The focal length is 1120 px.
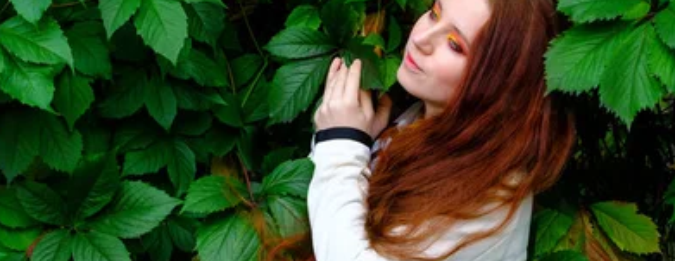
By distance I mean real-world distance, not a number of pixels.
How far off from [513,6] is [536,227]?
47 cm

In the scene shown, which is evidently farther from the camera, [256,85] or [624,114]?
[256,85]

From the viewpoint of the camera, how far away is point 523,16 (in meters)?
1.83

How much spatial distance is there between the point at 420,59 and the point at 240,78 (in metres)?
0.37

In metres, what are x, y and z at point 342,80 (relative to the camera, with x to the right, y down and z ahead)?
(0.01, -0.09, 1.94)

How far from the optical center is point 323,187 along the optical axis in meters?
1.84

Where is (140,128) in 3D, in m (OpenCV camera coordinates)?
(-0.35, 0.00, 1.99)

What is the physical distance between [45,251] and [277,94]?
48 cm

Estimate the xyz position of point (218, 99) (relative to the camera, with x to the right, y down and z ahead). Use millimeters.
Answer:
(-210, -55, 1981)

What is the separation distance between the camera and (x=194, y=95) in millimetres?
1981

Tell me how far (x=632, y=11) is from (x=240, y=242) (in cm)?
73

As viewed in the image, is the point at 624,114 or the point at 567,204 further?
the point at 567,204

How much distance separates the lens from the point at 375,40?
1.99 meters

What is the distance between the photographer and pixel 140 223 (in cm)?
185

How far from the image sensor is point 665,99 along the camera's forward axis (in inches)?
84.3

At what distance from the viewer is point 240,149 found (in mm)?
2051

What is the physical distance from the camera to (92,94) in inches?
72.6

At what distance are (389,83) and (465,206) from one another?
0.30 metres

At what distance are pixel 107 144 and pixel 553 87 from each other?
0.78m

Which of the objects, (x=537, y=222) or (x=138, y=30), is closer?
(x=138, y=30)

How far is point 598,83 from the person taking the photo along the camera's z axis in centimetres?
178
